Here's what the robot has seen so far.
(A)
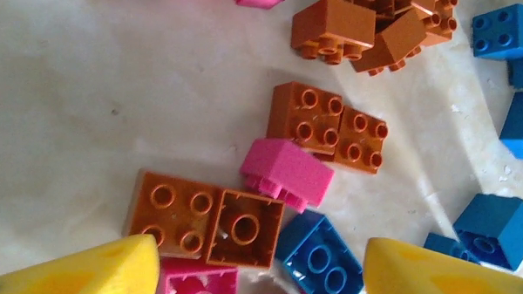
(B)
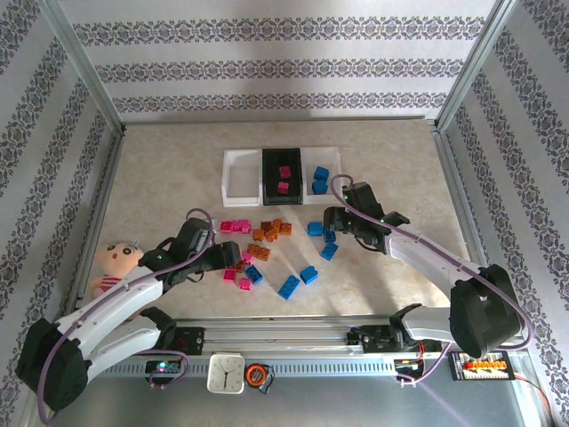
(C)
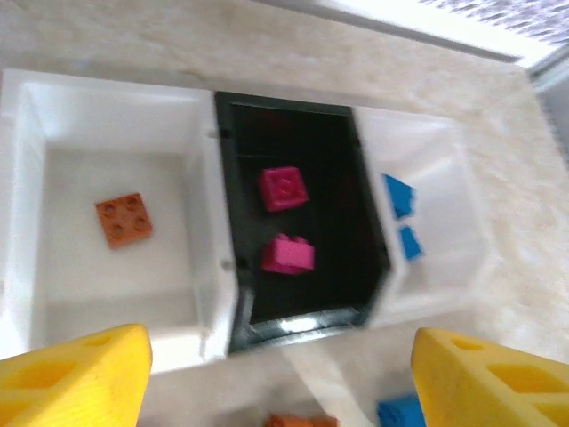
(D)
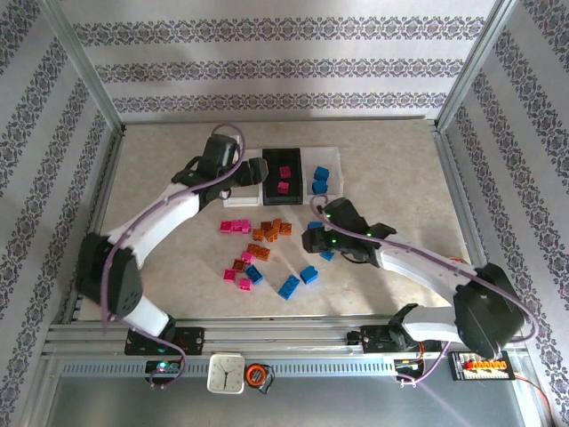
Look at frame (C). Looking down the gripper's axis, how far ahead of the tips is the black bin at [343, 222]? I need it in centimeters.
Something like 19.6 cm.
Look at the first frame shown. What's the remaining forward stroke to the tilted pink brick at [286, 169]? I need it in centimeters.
Approx. 5.8 cm.
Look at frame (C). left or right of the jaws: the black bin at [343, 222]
Right.
